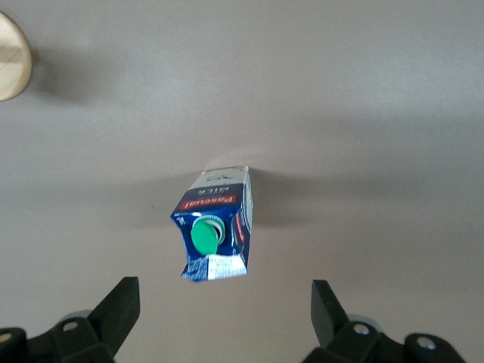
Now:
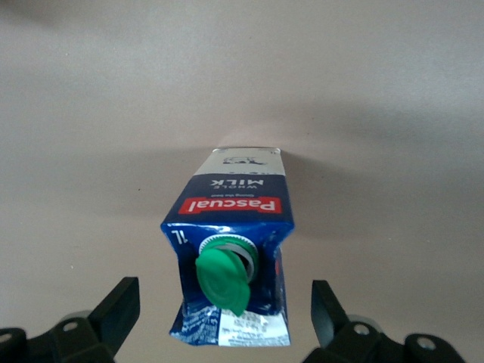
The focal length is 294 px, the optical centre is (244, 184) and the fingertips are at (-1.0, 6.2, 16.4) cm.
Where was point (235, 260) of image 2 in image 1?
[210, 227]
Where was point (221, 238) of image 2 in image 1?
[203, 219]
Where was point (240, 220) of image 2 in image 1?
[212, 208]
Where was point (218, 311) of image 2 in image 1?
[206, 260]
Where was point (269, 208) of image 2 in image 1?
[228, 200]
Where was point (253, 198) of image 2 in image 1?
[221, 197]
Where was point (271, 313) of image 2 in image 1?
[233, 254]
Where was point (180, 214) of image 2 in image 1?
[180, 209]
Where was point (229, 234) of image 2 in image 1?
[207, 216]
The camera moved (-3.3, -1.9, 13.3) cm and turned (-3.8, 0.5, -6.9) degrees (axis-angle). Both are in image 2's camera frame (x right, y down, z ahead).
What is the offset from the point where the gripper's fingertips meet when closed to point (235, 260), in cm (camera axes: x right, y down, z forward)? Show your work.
In image 1: (210, 227)
Lens distortion: small
Without the rotation = (210, 227) rotated by (3.8, -0.5, 6.9) degrees = (204, 203)
Parallax in y = 203 - 260 = -57 px
Pixels from centre = 203 - 184 = 19 px
Depth = (focal length * move down - pixels from centre * move ahead) / parallax = (294 * (-1.9) - 19 * 13.3) / (-57) = (-558.6 - 252.7) / (-57) = -811.3 / (-57) = 14.2 cm
Right of the camera = (x - centre x) * depth / focal length = (235 - 244) * 14.2 / 294 = -0.4 cm
Down from the camera = (y - centre y) * depth / focal length = (260 - 184) * 14.2 / 294 = 3.7 cm
From the fingertips = (right, down, depth) - fingertips = (-0.4, 3.7, 14.2) - (-1.0, 6.2, 16.4) = (0.6, -2.5, -2.2) cm
Is that point where the fingertips would close? no
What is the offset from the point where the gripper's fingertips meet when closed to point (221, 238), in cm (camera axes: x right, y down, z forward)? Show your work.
In image 1: (203, 219)
Lens distortion: small
Without the rotation = (203, 219) rotated by (3.8, -0.5, 6.9) degrees = (198, 194)
Parallax in y = 194 - 238 = -44 px
Pixels from centre = 194 - 184 = 10 px
Depth = (focal length * move down - pixels from centre * move ahead) / parallax = (294 * (-1.9) - 10 * 13.3) / (-44) = (-558.6 - 133) / (-44) = -691.6 / (-44) = 15.7 cm
Right of the camera = (x - centre x) * depth / focal length = (221 - 244) * 15.7 / 294 = -1.2 cm
Down from the camera = (y - centre y) * depth / focal length = (238 - 184) * 15.7 / 294 = 2.9 cm
From the fingertips = (right, down, depth) - fingertips = (-1.2, 2.9, 15.7) - (-1.0, 6.2, 16.4) = (-0.2, -3.3, -0.7) cm
Is that point where the fingertips would close? no
